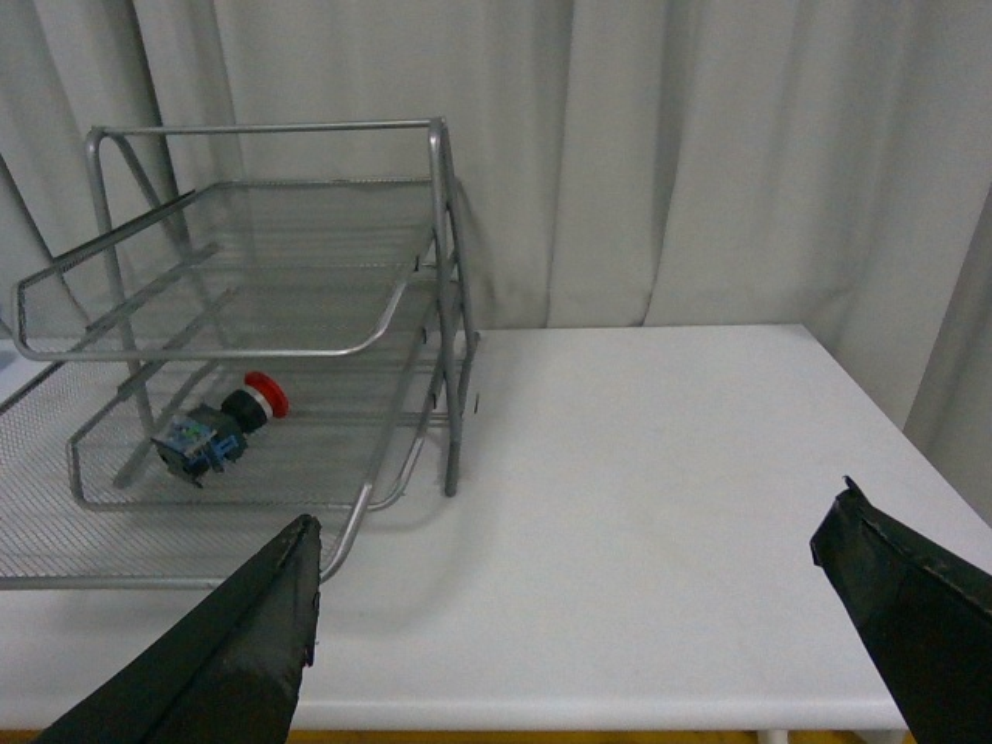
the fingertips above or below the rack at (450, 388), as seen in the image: below
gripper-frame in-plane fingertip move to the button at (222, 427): 18.0 centimetres left, 14.8 centimetres down
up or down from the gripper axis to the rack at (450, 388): down
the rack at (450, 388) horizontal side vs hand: left
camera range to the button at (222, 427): 38.4 centimetres
